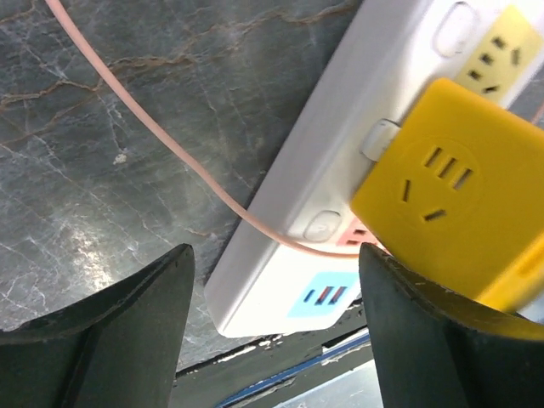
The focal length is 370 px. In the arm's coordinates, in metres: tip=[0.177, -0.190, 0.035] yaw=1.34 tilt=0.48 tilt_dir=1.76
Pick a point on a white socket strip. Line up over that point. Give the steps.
White socket strip: pixel (410, 42)
Going straight down, the gripper lands at: (272, 247)
Gap right in the picture ~ 0.049 m
Gap up in the picture ~ 0.075 m
Picture right, in the arm's axes = (cos(yaw), sin(yaw)) = (cos(1.34), sin(1.34)) = (0.229, 0.973)
Picture up, in the arm's axes = (-sin(yaw), cos(yaw)) = (-0.973, 0.229)
Move = gap right * picture right + gap up * picture up = 0.049 * (0.229, 0.973) + 0.075 * (-0.973, 0.229) = (-0.062, 0.065) m
New position = tip + move = (0.177, -0.190) + (-0.062, 0.065) = (0.115, -0.125) m
Length of the move = sqrt((-0.062)**2 + 0.065**2) = 0.090 m
Lined up before moving (within 0.02 m)? 0.090 >= 0.02, so no
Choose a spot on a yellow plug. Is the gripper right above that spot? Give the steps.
Yellow plug: pixel (487, 203)
Going straight down, the gripper lands at: (272, 247)
Gap right in the picture ~ 0.049 m
Gap up in the picture ~ 0.040 m
Picture right, in the arm's axes = (cos(yaw), sin(yaw)) = (cos(1.34), sin(1.34)) = (0.229, 0.973)
Picture up, in the arm's axes = (-sin(yaw), cos(yaw)) = (-0.973, 0.229)
Move = gap right * picture right + gap up * picture up = 0.049 * (0.229, 0.973) + 0.040 * (-0.973, 0.229) = (-0.028, 0.057) m
New position = tip + move = (0.177, -0.190) + (-0.028, 0.057) = (0.149, -0.133) m
Length of the move = sqrt((-0.028)**2 + 0.057**2) = 0.064 m
Lined up (within 0.02 m)? 0.064 >= 0.02, so no
